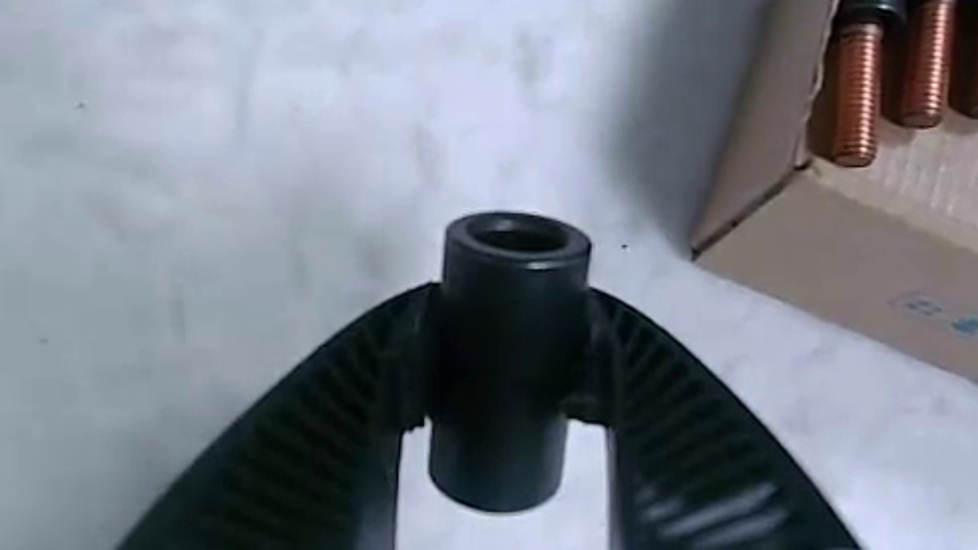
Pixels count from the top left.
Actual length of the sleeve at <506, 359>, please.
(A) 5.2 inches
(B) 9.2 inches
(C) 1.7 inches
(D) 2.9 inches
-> C
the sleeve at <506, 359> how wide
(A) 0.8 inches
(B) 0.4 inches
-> A
